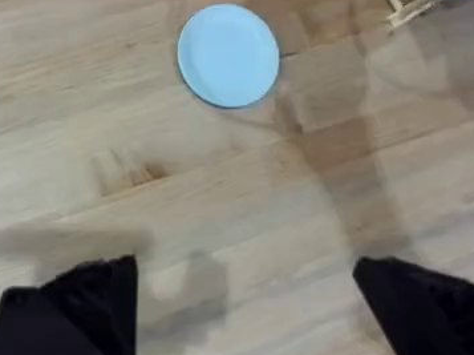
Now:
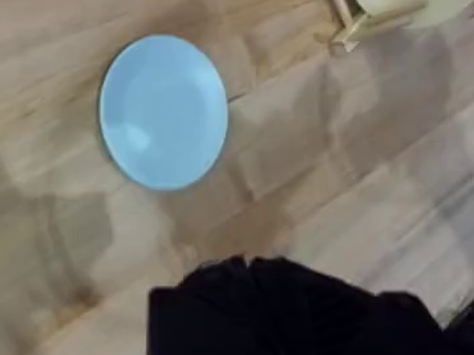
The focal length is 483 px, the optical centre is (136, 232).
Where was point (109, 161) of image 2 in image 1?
[182, 83]
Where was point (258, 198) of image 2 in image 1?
[307, 131]
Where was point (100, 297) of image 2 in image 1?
[164, 174]
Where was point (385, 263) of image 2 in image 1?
[454, 220]
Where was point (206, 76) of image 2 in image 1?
[262, 34]
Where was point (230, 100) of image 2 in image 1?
[283, 55]
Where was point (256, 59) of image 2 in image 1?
[310, 29]
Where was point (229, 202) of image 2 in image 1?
[279, 129]
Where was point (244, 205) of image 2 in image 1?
[294, 134]
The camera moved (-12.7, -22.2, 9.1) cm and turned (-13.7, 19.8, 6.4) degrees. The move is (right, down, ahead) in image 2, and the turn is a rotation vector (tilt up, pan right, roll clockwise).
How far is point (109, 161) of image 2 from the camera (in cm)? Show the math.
Same point in image 1: (182, 83)
Lens distortion: small
Corrected for the turn = (182, 83) rotated by (13.7, -19.8, -6.4) degrees = (-20, -61)
Disparity in y = -61 - 161 = -222 px
Pixels from centre = -61 - 232 = -293 px
Depth = (focal length * move down - pixels from centre * move ahead) / disparity = (483 * (-22.2) - (-293) * 9.1) / (-222) = (-10722.6 - (-2666.3)) / (-222) = -8056.3 / (-222) = 36.3 cm
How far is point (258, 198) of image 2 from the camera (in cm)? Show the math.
Same point in image 1: (307, 131)
Lens distortion: small
Corrected for the turn = (307, 131) rotated by (13.7, -19.8, -6.4) degrees = (121, 0)
Disparity in y = 0 - 198 = -198 px
Pixels from centre = 0 - 232 = -232 px
Depth = (focal length * move down - pixels from centre * move ahead) / disparity = (483 * (-22.2) - (-232) * 9.1) / (-198) = (-10722.6 - (-2111.2)) / (-198) = -8611.4 / (-198) = 43.5 cm
